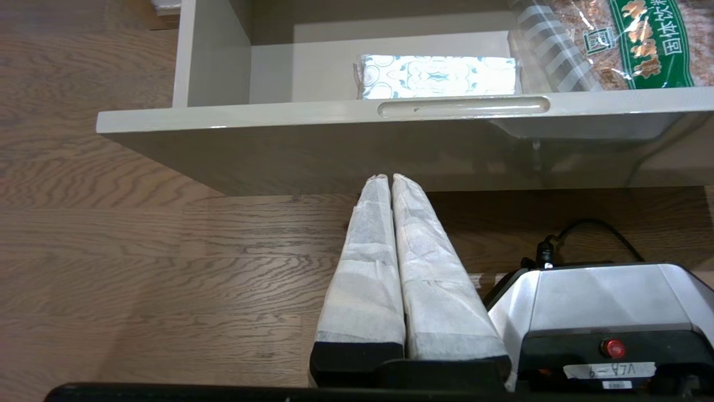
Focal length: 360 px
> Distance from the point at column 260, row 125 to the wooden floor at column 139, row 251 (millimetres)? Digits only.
791
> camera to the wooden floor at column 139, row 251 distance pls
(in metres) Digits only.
0.887
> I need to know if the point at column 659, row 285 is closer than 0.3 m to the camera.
nope
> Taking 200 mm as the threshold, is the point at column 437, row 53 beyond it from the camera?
yep
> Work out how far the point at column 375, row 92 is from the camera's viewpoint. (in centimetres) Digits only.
46.0
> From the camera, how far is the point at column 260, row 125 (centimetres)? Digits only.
27.4
